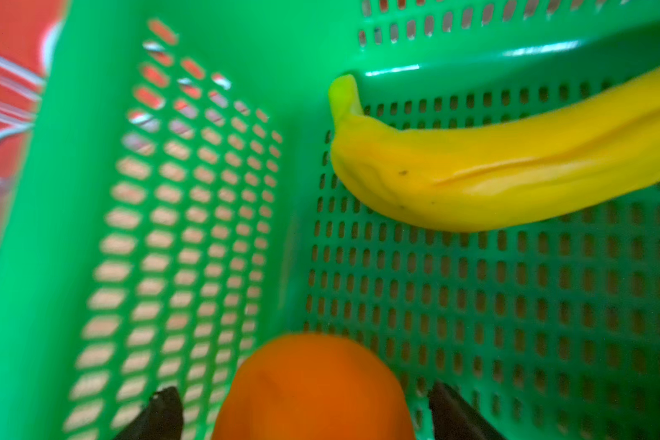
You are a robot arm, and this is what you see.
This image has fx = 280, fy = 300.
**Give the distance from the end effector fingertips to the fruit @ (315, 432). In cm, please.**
Approximately 1.7 cm.

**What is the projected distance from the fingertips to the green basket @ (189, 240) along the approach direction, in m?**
Approximately 0.033 m.

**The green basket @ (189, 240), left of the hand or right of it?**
Left.

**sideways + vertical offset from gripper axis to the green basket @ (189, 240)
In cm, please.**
4.3 cm left, 3.9 cm up.

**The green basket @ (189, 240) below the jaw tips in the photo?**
No.

